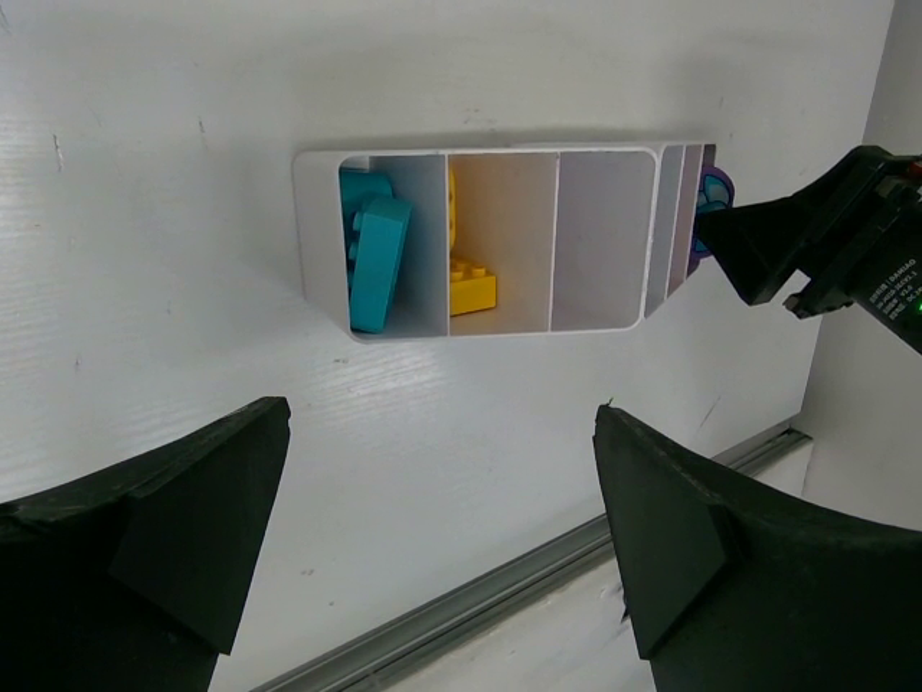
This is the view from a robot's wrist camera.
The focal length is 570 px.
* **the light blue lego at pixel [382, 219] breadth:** 2.6 cm
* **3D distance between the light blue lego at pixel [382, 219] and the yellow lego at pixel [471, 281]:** 7.6 cm
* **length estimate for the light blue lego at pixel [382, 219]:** 7.0 cm
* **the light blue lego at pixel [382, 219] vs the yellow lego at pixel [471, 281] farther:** the yellow lego
